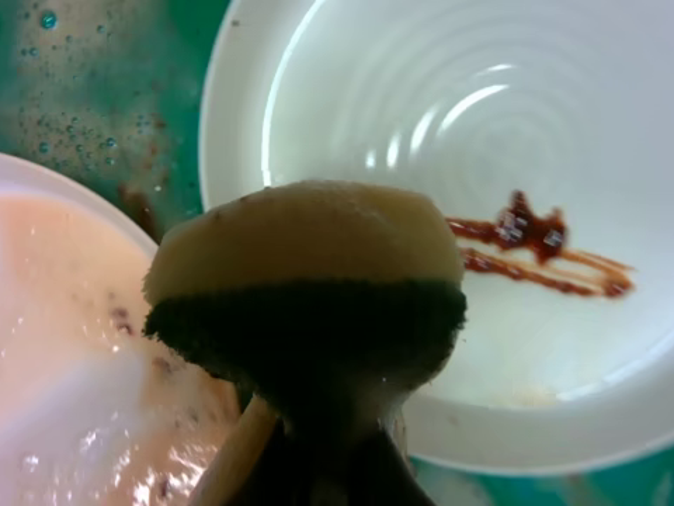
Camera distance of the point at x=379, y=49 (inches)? 5.8 in
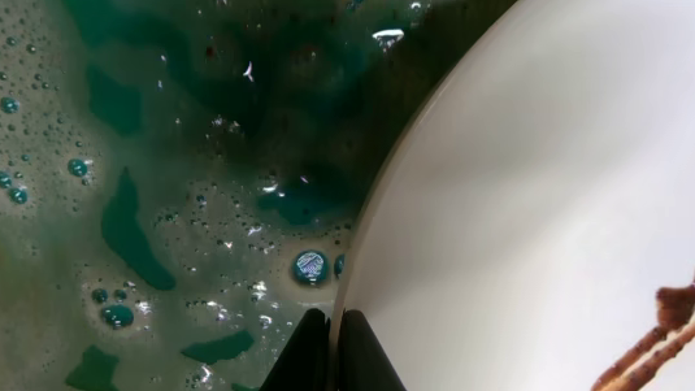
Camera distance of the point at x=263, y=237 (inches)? 5.1 in
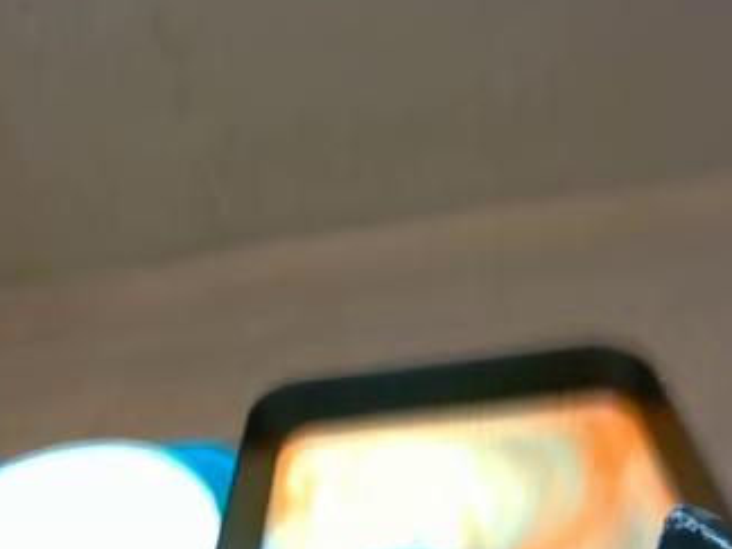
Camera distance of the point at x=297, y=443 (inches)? 14.6 in
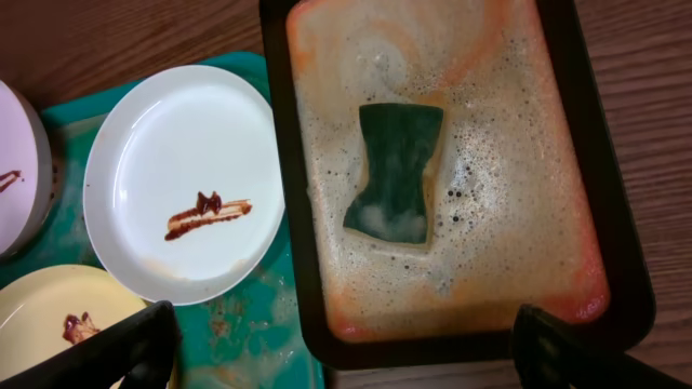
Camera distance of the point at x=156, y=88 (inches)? 11.9 in
